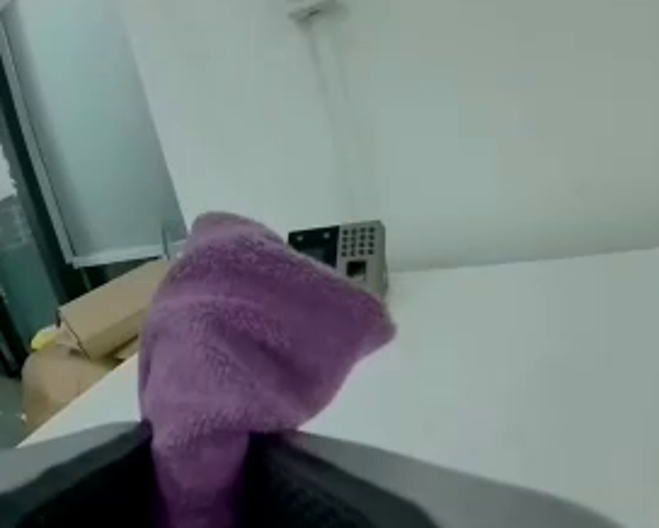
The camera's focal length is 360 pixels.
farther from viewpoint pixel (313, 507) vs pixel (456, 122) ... pixel (456, 122)
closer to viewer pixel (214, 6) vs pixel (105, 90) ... pixel (214, 6)
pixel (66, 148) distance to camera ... 113 cm
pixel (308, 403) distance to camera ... 10 cm
